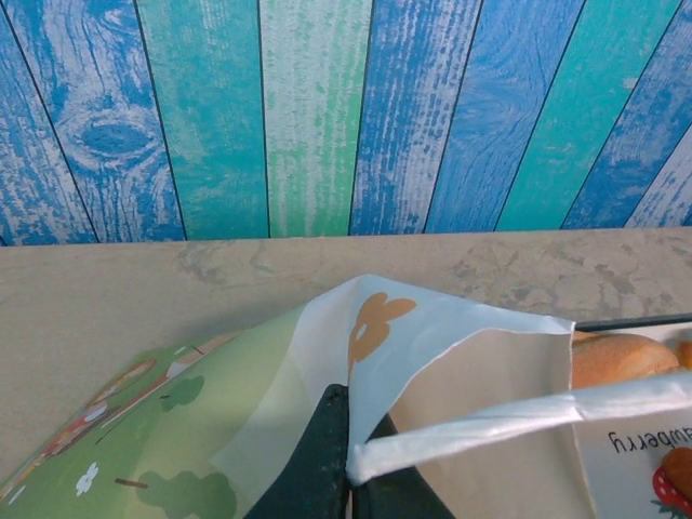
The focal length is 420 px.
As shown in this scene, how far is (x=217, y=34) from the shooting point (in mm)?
350

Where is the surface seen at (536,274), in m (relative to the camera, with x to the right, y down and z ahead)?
(0.212, 0.016, 0.473)

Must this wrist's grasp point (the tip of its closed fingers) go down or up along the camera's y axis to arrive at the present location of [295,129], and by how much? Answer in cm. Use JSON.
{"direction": "up", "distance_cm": 16.2}

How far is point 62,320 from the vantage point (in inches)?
14.90

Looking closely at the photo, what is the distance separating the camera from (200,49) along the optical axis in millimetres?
356

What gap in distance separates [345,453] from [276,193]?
0.416 metres

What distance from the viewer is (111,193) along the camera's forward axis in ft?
1.425

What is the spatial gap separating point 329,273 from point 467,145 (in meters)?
0.203

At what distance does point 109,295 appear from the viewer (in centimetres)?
40.3

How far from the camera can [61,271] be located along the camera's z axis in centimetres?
41.8

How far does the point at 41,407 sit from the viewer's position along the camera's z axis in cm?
32.2

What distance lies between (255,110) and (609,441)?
16.48 inches

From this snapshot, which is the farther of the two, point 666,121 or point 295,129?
point 666,121

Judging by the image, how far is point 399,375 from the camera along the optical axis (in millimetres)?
84

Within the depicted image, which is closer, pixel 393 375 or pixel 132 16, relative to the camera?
pixel 393 375

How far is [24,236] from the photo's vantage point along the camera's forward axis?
0.452m

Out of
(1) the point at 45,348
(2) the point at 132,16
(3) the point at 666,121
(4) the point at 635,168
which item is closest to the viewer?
(2) the point at 132,16

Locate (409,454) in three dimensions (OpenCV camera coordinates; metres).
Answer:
(0.009, 0.029, 0.063)

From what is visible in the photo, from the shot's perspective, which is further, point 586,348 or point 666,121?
point 666,121

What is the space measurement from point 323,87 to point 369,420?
1.219 feet

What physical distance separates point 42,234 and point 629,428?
1.971ft

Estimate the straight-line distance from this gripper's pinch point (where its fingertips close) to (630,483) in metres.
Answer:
0.334

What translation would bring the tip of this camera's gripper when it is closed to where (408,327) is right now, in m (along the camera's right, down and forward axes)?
(0.014, -0.017, 0.004)

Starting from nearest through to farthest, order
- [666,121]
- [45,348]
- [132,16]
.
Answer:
[132,16]
[45,348]
[666,121]

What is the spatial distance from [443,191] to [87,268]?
392 millimetres

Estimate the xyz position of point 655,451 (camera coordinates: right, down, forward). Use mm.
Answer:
(246, 153, 334)

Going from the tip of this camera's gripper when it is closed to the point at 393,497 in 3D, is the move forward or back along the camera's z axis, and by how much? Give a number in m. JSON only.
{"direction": "back", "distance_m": 0.042}
